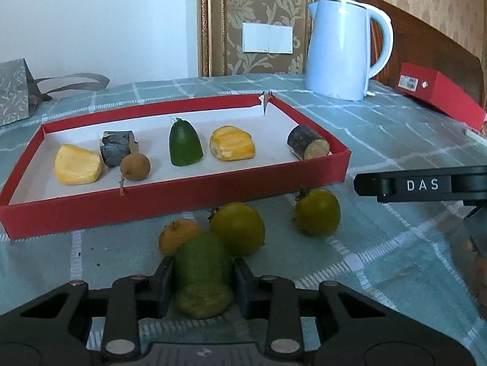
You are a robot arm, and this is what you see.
Which way does the red box @ column 419, row 82 travel if it's shoved outward, away from the photo's middle, right or left? right
Which side of the frame, right or left, is free of the pale blue electric kettle @ column 338, row 70? left
Rejecting the object shown lower in the frame, which of the pale blue electric kettle @ column 338, row 70 or the green fruit @ column 184, row 143 would be chosen? the pale blue electric kettle
If the pale blue electric kettle @ column 338, row 70 rolls and bumps the green fruit @ column 184, row 143, does the green fruit @ column 184, row 143 get pushed left or right as the camera sees it? left
